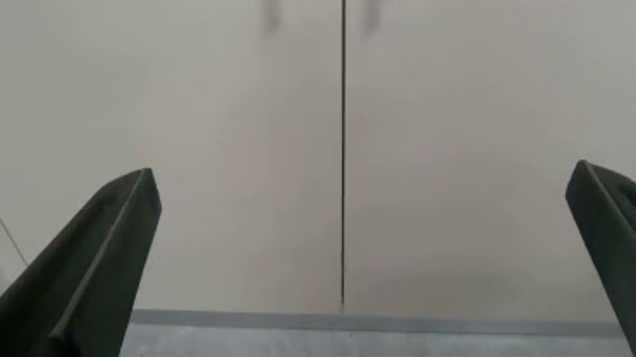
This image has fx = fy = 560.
Q: What distance is the surface at (294, 160) from the camera at? Reply in plain English.
A: 546 mm, roughly.
Q: What distance is the cabinet doors located at (344, 98) from the camera at? Reply in plain English.
A: 500 mm, roughly.
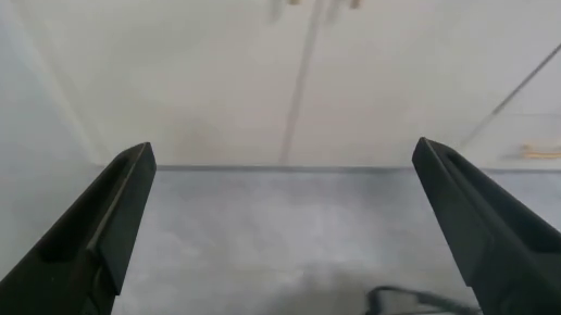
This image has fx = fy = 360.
Q: What distance is the surface at (469, 7) from the camera at? Reply in plain English.
A: 495 mm, roughly.
Q: What distance is the surface at (557, 152) from the camera at? Reply in plain English.
A: 858 mm, roughly.
